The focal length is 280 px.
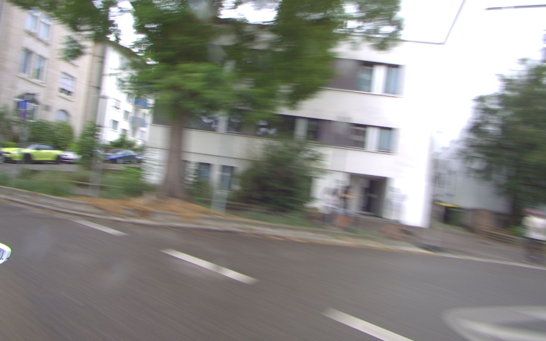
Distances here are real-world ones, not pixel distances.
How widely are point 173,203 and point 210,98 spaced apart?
2.99 m

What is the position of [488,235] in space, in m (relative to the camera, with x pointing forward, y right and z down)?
(14.90, 11.37, 2.93)

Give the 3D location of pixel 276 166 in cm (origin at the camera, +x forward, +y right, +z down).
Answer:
(1201, 8, -47)

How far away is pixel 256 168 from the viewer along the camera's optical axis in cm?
1329

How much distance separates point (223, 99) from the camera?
6058 millimetres

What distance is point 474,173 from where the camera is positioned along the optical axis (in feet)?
55.2

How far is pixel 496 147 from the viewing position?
15.6 m

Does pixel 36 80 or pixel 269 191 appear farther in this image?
pixel 36 80

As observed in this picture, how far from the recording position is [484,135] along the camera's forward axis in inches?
604

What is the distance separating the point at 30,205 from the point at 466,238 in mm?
17036

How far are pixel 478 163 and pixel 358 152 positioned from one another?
29.9ft

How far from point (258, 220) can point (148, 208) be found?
10.8ft

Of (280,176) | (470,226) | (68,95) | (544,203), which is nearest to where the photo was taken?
(280,176)

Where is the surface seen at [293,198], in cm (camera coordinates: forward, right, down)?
(1172, 79, 83)

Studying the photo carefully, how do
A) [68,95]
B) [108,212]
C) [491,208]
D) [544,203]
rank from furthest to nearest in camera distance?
[68,95] > [491,208] > [544,203] > [108,212]

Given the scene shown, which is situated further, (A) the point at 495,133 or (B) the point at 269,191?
(A) the point at 495,133

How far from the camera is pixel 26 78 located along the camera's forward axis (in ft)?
78.8

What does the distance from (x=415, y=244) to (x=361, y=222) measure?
448cm

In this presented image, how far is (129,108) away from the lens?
41.2 metres

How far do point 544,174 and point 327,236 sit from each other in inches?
498

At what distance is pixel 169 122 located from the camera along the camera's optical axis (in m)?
7.00

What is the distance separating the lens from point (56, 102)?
28.4 metres
